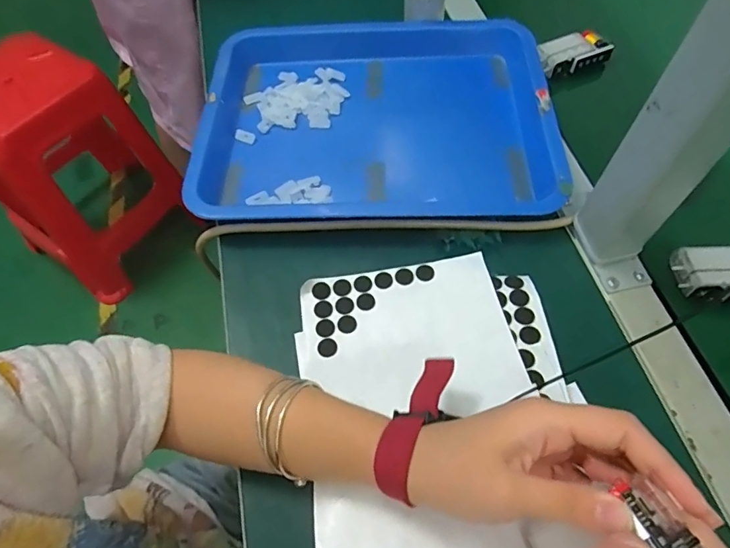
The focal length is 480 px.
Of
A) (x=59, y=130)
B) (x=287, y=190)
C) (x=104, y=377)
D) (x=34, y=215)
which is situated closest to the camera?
(x=104, y=377)

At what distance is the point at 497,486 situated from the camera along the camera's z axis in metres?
0.204

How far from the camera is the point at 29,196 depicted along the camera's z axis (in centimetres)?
105.6

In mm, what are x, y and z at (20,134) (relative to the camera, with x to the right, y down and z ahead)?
(-656, -265, 917)

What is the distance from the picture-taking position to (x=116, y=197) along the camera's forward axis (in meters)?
1.441

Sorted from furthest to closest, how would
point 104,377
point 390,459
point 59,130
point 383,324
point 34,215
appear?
point 34,215 > point 59,130 > point 383,324 > point 104,377 > point 390,459

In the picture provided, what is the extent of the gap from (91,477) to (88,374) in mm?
59

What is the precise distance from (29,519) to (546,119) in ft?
1.530

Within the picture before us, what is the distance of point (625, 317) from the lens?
1.200 feet

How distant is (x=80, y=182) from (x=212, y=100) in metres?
1.168

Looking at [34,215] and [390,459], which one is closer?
[390,459]

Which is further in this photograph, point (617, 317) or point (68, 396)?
point (617, 317)

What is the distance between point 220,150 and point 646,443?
1.366 feet

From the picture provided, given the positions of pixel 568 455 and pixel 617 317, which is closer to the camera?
pixel 568 455

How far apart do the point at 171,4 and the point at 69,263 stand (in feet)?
2.497

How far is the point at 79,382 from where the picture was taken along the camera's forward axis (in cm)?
26.6

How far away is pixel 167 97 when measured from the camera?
834 mm

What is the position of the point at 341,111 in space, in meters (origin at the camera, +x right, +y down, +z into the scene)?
(-0.024, -0.168, 0.495)

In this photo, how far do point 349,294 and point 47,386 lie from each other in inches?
8.11

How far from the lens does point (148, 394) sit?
28.9cm

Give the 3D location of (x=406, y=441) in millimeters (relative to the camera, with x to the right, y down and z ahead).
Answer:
(22, 86, 246)

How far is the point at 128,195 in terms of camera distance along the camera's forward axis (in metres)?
1.434

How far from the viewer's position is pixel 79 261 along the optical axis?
46.87 inches
